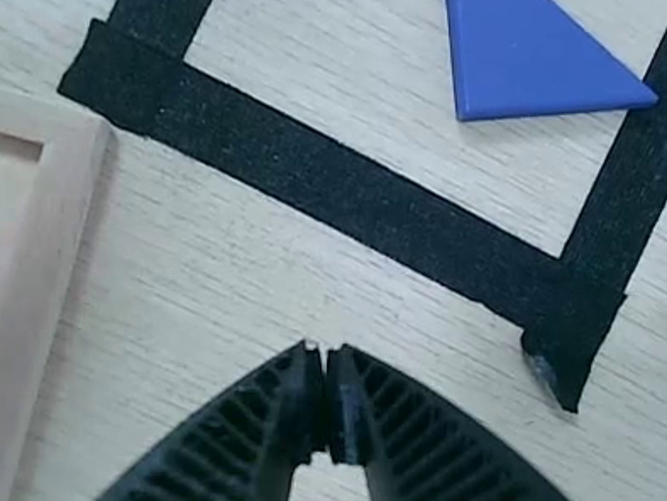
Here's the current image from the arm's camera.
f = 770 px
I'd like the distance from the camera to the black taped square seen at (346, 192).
around 18.1 cm

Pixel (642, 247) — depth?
around 18.4 cm

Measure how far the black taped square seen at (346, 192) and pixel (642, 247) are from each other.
around 7.4 cm

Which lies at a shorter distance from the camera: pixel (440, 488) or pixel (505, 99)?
pixel (440, 488)

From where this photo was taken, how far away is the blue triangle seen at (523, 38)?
around 17.6 cm

